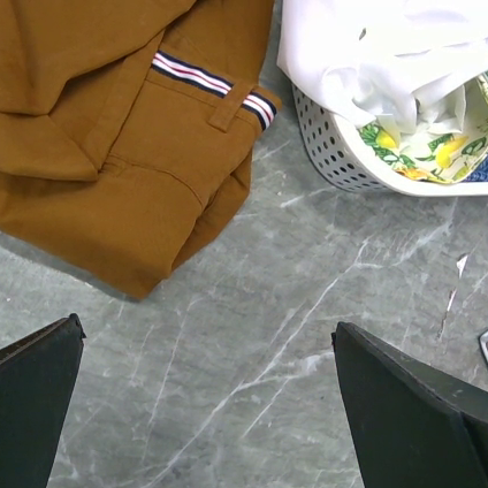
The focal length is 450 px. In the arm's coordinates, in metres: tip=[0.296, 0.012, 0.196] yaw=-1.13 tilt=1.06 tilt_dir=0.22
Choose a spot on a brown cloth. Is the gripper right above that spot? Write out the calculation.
Brown cloth: at (92, 124)
Going straight down, the gripper lands at: (124, 333)
Error right in the picture: about -0.032 m
Error up in the picture: about 0.127 m
Picture right, in the arm's axes = (cos(yaw), sin(yaw)) = (cos(-1.13), sin(-1.13)) = (0.427, -0.904)
Picture up, in the arm's axes = (-sin(yaw), cos(yaw)) = (0.904, 0.427)
Move = error right * picture right + error up * picture up = -0.032 * (0.427, -0.904) + 0.127 * (0.904, 0.427) = (0.101, 0.083) m
New position = tip + move = (0.296, 0.012) + (0.101, 0.083) = (0.397, 0.095) m
Distance to move = sqrt(0.101^2 + 0.083^2) = 0.131 m
Lined up (within 0.02 m)? 0.131 >= 0.02, so no
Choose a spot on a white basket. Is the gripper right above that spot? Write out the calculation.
White basket: at (325, 140)
Going straight down, the gripper lands at: (124, 333)
Error right in the picture: about 0.136 m
Error up in the picture: about 0.145 m
Picture right, in the arm's axes = (cos(yaw), sin(yaw)) = (cos(-1.13), sin(-1.13)) = (0.427, -0.904)
Picture up, in the arm's axes = (-sin(yaw), cos(yaw)) = (0.904, 0.427)
Move = error right * picture right + error up * picture up = 0.136 * (0.427, -0.904) + 0.145 * (0.904, 0.427) = (0.189, -0.061) m
New position = tip + move = (0.296, 0.012) + (0.189, -0.061) = (0.485, -0.049) m
Distance to move = sqrt(0.189^2 + (-0.061)^2) = 0.199 m
Lined up (within 0.02 m)? 0.199 >= 0.02, so no
